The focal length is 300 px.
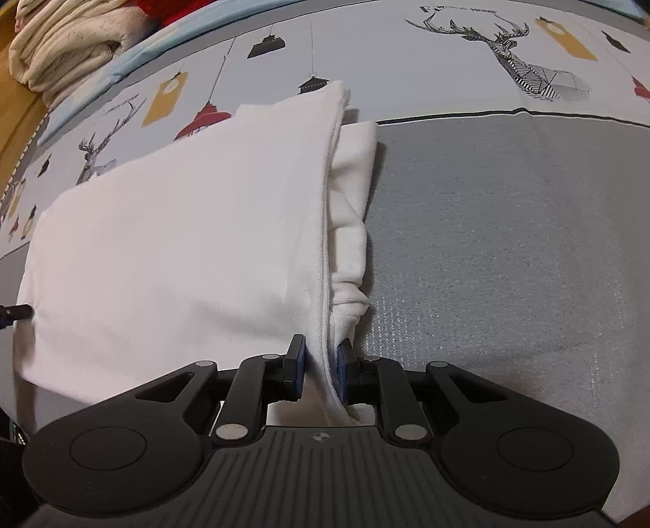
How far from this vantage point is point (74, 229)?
21.3 cm

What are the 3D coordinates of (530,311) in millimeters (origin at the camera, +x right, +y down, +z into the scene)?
(130, 25, 156)

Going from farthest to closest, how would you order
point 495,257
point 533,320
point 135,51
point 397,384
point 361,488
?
point 135,51
point 495,257
point 533,320
point 397,384
point 361,488

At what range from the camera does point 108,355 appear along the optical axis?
0.16 meters

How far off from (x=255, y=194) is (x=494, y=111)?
8.65 inches

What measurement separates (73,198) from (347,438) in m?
0.34

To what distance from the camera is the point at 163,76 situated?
408 mm

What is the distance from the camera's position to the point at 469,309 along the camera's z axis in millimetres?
169

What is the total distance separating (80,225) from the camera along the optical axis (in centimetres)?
21.2

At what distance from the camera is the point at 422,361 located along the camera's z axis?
168mm

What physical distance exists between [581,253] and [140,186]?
0.34 meters

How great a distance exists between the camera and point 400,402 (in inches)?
2.65

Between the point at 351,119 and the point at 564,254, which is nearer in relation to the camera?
the point at 564,254

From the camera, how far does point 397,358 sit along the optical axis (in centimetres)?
17.3

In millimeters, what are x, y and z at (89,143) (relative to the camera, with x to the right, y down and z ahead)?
(-435, -240, 407)

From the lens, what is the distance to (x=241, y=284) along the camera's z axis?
0.519 ft

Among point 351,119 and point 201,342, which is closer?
point 201,342

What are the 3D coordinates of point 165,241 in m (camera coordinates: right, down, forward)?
(-0.104, -0.020, 0.182)

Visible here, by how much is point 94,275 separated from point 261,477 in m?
0.22

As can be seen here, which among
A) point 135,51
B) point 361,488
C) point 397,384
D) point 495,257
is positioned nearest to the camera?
point 361,488

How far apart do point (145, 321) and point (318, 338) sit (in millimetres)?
114

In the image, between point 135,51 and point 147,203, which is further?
point 135,51

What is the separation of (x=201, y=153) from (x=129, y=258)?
9.6 cm
